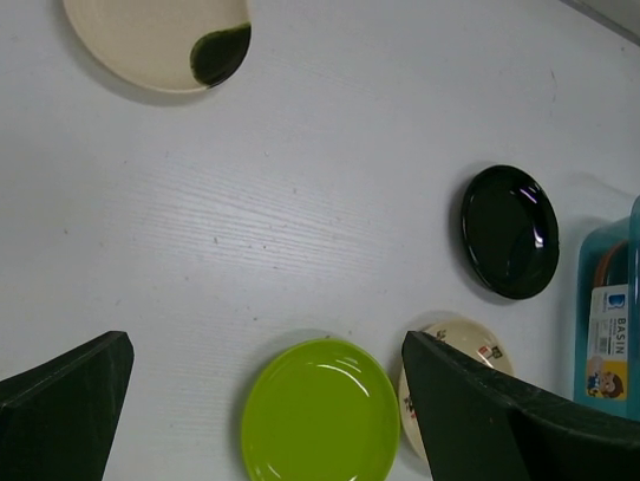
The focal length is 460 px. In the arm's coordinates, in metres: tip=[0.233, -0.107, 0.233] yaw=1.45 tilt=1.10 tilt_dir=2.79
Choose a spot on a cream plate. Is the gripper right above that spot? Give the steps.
Cream plate: pixel (170, 46)
Where the gripper would land: (158, 354)
Offset right in the image ≈ -0.001 m
Offset up in the image ≈ 0.252 m
Image right, in the arm's axes = (cos(yaw), sin(yaw)) = (cos(1.45), sin(1.45)) = (0.121, 0.993)
Image up, in the arm's axes = (-sin(yaw), cos(yaw)) = (-0.993, 0.121)
Move = offset right × image right + offset up × image up = -0.001 × (0.121, 0.993) + 0.252 × (-0.993, 0.121) = (-0.250, 0.029) m
Target = tip + move = (0.233, -0.107) + (-0.250, 0.029) = (-0.017, -0.078) m
Length of the move = √((-0.250)² + 0.029²) = 0.252 m
Lined up (within 0.02 m)? 0.252 ≥ 0.02, so no
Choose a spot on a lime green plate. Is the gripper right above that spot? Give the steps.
Lime green plate: pixel (320, 428)
Where the gripper would land: (158, 354)
Offset right in the image ≈ 0.138 m
Offset up in the image ≈ -0.063 m
Image right, in the arm's axes = (cos(yaw), sin(yaw)) = (cos(1.45), sin(1.45)) = (0.121, 0.993)
Image up, in the arm's axes = (-sin(yaw), cos(yaw)) = (-0.993, 0.121)
Move = offset right × image right + offset up × image up = 0.138 × (0.121, 0.993) + (-0.063) × (-0.993, 0.121) = (0.079, 0.129) m
Target = tip + move = (0.233, -0.107) + (0.079, 0.129) = (0.312, 0.022) m
Length of the move = √(0.079² + 0.129²) = 0.151 m
Lined up (within 0.02 m)? 0.151 ≥ 0.02, so no
